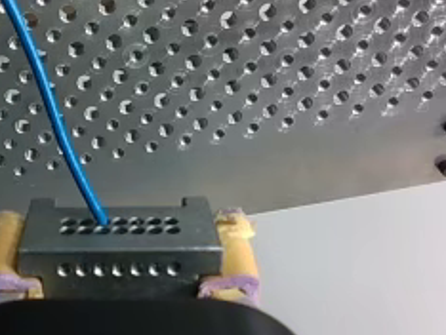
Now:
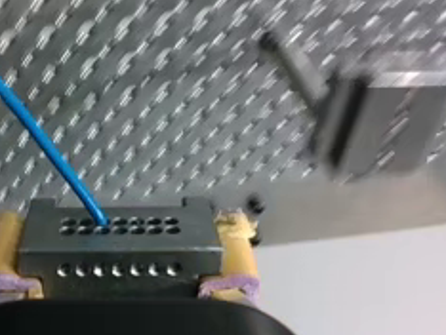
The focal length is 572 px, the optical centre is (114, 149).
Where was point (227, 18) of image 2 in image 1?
out of view
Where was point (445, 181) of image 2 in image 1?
out of view
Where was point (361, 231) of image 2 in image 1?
out of view
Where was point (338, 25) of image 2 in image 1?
out of view
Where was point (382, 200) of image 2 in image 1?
out of view
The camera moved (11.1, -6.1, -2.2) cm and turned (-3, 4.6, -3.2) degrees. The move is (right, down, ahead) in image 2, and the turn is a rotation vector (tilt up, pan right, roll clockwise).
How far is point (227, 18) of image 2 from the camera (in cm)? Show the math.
Same point in image 1: out of view, so can't triangulate
Depth by eye ≈ 29.0 cm
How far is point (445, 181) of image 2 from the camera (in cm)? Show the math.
Same point in image 1: out of view, so can't triangulate
Depth by eye ≈ 37.7 cm
